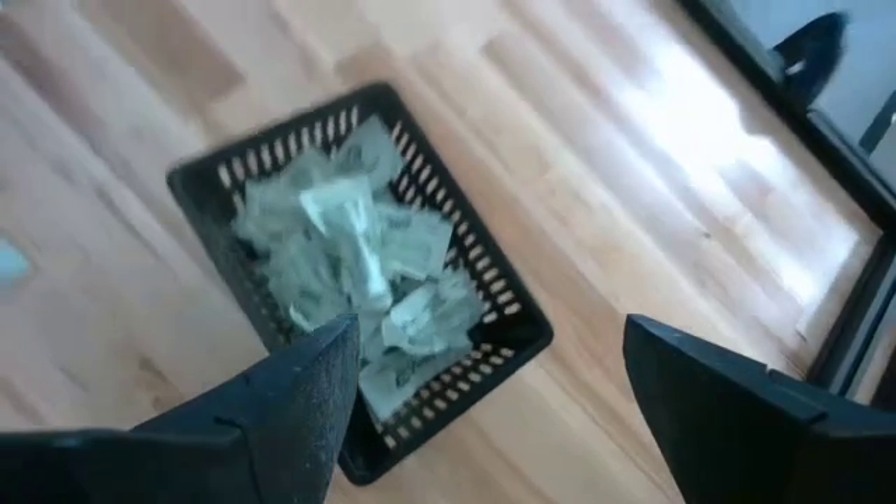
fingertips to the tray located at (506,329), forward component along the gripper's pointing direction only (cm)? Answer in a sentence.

That'd be 11.4 centimeters.

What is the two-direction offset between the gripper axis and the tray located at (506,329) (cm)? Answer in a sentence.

It's 1.5 centimeters to the right and 6.6 centimeters down.

